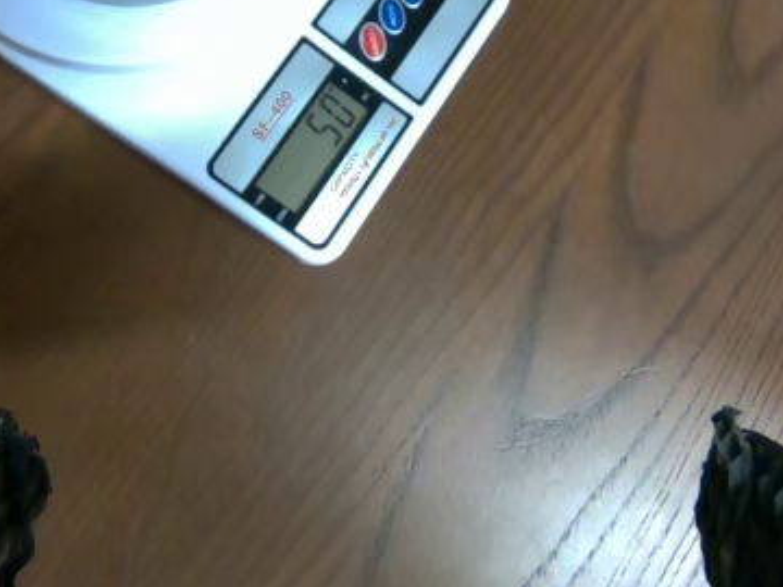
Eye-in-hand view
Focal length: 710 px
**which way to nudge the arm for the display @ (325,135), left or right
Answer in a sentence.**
With respect to the fingers, the display @ (325,135) is located on the left.

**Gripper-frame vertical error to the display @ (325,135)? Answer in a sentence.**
For the arm to point straight at the display @ (325,135), its up/down shift in the tool frame is 22 mm down.

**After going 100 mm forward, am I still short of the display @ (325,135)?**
yep

